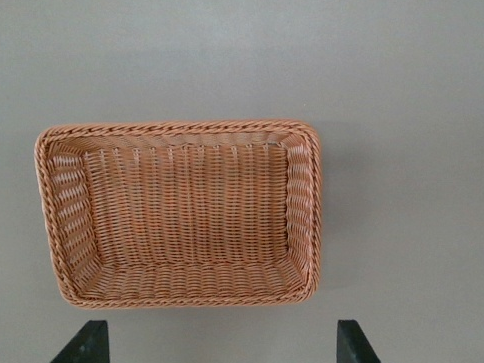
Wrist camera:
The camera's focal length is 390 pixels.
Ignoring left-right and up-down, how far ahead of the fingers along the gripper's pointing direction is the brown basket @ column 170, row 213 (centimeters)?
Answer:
37.5
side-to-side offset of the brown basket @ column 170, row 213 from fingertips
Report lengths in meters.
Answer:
0.098 left
